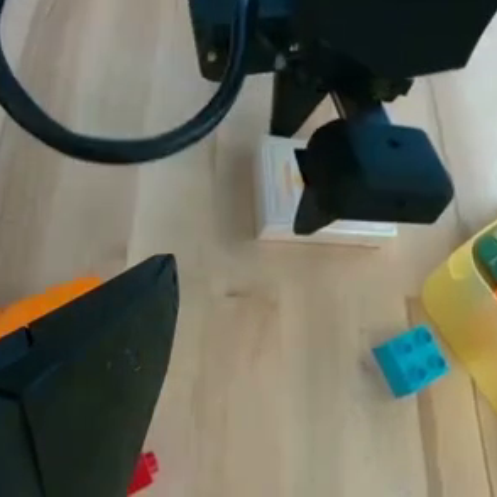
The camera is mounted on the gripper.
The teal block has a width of 4.0 centimetres.
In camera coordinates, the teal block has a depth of 32.4 centimetres.
